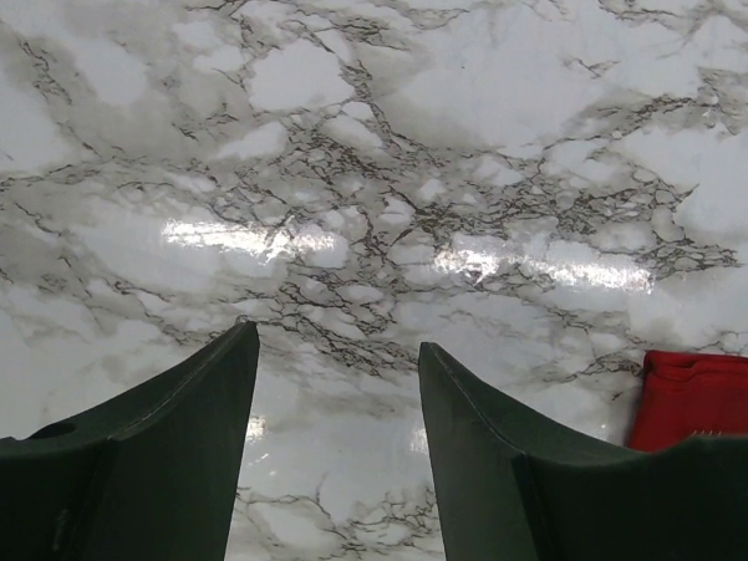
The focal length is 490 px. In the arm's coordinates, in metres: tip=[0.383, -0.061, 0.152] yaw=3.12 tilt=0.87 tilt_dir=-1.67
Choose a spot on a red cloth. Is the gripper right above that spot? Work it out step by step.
Red cloth: pixel (693, 393)
Going straight down, the gripper lands at: (320, 325)
Error right in the image: about 0.219 m
Error up in the image: about -0.040 m
Image right, in the arm's axes = (cos(yaw), sin(yaw)) = (cos(3.12), sin(3.12)) = (-1.000, 0.022)
Image up, in the arm's axes = (-sin(yaw), cos(yaw)) = (-0.022, -1.000)
Move = error right * image right + error up * image up = 0.219 * (-1.000, 0.022) + (-0.040) * (-0.022, -1.000) = (-0.218, 0.045) m
Target = tip + move = (0.383, -0.061) + (-0.218, 0.045) = (0.165, -0.016) m
Distance to move = sqrt((-0.218)^2 + 0.045^2) = 0.223 m
Lined up (within 0.02 m)? 0.223 >= 0.02, so no
